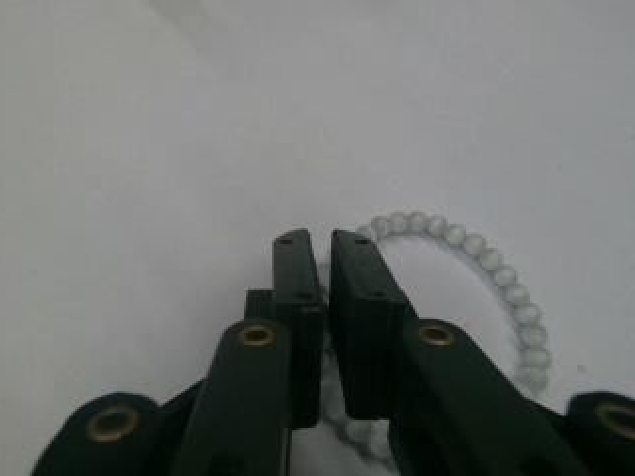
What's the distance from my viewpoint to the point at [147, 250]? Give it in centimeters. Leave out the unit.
11.0
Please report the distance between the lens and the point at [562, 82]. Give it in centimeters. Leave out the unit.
17.3
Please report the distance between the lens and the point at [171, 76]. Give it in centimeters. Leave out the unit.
14.4
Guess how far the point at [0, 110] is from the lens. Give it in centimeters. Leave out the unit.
12.5
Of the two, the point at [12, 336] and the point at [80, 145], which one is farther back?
point at [80, 145]
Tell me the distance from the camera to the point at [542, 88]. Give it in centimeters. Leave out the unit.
16.9
